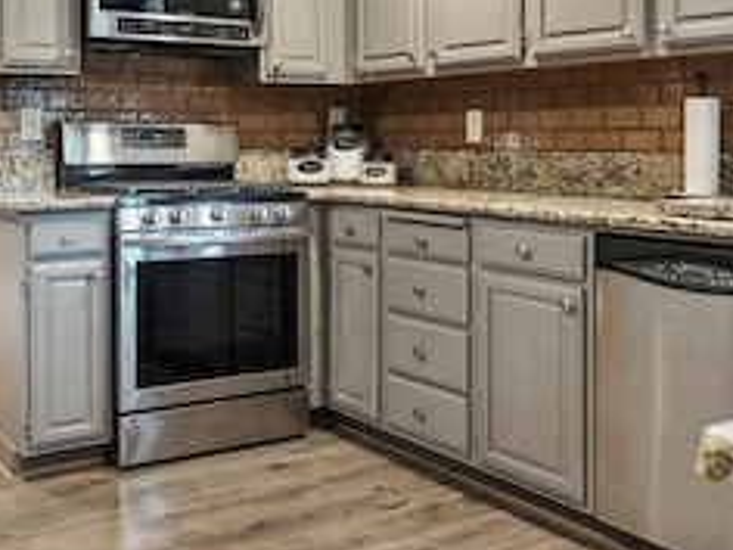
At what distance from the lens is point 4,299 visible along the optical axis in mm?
3839

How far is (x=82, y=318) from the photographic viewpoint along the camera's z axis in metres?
3.73

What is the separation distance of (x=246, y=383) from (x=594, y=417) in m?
1.42

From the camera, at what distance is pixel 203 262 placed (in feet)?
12.9

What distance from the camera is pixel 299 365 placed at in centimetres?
422

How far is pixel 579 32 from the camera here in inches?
141

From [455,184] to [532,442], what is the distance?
1.52 meters

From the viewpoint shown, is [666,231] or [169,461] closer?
[666,231]

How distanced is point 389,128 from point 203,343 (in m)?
1.53

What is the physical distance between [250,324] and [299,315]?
0.21m

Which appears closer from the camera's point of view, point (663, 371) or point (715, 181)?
point (663, 371)

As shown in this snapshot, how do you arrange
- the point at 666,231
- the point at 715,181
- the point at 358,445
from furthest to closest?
the point at 358,445 > the point at 715,181 > the point at 666,231

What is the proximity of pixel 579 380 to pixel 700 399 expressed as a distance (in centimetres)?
43

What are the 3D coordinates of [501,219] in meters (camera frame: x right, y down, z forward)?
(0.41, -0.17, 3.44)

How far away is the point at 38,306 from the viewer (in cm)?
364

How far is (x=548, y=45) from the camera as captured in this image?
12.2 ft

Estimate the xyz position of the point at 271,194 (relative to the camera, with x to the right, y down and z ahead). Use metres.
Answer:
(-0.35, -0.30, 4.07)

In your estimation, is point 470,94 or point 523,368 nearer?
point 523,368

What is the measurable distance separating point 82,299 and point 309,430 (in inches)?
42.1

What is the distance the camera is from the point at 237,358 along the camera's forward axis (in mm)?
4054

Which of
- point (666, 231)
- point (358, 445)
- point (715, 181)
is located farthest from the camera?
point (358, 445)

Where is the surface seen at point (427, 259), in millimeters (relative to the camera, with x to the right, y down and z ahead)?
(197, -54, 3752)

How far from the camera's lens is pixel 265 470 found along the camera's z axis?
381 centimetres
